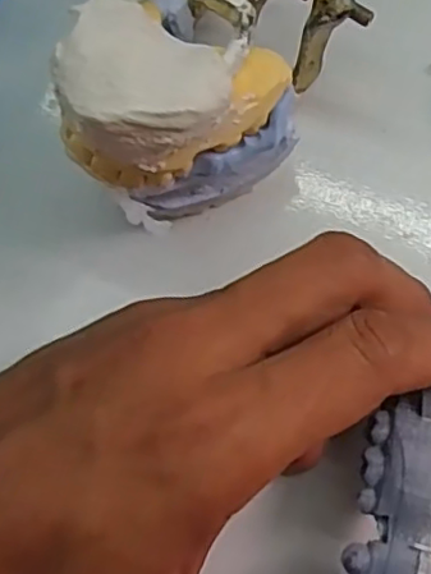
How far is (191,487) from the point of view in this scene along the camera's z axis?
16.9 centimetres

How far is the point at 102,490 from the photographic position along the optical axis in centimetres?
17.3

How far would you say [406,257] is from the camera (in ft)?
0.793

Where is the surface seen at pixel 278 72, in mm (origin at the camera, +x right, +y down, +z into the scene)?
(18, -60, 200)

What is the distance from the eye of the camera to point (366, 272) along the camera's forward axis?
0.634ft

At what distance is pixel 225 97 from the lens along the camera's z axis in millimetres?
183

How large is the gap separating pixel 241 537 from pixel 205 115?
0.127 metres

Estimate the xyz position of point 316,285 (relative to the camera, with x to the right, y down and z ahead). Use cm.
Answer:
(2.6, -0.1, 19.1)

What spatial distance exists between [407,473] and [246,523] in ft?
0.180

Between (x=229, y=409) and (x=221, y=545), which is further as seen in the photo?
(x=221, y=545)

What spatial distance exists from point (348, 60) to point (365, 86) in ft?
0.038

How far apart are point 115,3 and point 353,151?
9.9 cm

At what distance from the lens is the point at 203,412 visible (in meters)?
0.170

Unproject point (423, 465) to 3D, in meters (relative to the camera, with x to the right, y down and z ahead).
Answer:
(0.057, 0.047, 0.204)

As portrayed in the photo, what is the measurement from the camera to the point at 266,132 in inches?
8.33

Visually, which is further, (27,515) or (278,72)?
(278,72)

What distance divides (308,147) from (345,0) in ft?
0.198

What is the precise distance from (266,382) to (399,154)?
0.369ft

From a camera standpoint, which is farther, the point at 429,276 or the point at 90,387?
the point at 429,276

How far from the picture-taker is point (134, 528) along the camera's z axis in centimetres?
17.2

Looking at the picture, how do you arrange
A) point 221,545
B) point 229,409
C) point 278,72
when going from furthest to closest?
point 221,545, point 278,72, point 229,409

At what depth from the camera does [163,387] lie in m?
0.175

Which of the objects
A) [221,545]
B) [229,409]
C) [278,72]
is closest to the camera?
[229,409]
